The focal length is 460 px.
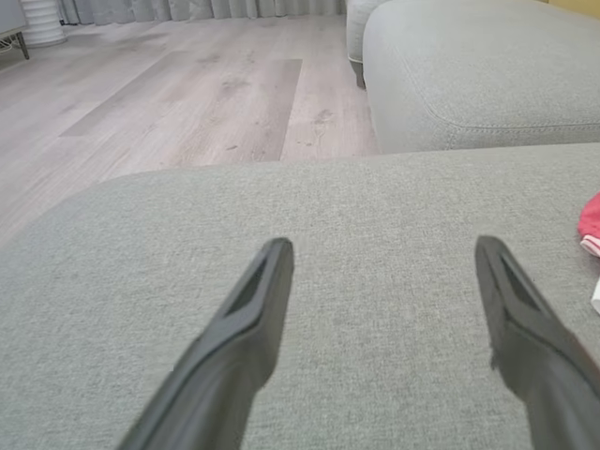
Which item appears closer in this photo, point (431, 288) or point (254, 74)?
point (431, 288)

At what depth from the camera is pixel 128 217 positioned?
1.174ft

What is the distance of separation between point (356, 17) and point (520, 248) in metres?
1.682

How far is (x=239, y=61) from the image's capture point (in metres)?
2.313

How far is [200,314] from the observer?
0.245 metres

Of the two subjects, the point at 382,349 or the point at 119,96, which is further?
the point at 119,96

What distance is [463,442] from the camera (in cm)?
16.1

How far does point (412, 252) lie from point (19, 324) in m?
0.218

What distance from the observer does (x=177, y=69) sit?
2.250 meters

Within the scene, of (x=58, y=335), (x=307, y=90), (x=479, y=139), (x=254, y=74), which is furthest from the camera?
(x=254, y=74)

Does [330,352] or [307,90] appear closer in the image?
[330,352]

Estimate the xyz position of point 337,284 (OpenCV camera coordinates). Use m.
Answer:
(0.020, 0.032, 0.245)

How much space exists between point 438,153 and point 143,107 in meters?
1.620

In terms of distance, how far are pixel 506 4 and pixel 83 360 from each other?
1.348m

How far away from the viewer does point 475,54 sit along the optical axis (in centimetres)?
70.6

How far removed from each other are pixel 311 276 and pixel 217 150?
3.916ft

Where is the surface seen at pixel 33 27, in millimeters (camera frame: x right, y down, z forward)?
(-1511, -1134, 2856)

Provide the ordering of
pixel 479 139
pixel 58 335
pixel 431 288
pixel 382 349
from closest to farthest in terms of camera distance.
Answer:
pixel 382 349, pixel 431 288, pixel 58 335, pixel 479 139

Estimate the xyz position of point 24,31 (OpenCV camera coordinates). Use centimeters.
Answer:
(-154.8, -110.4, 284.1)

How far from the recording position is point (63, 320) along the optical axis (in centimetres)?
26.8

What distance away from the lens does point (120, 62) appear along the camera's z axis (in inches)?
96.36

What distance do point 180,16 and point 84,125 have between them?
2197 millimetres

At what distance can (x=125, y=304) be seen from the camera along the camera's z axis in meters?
0.266
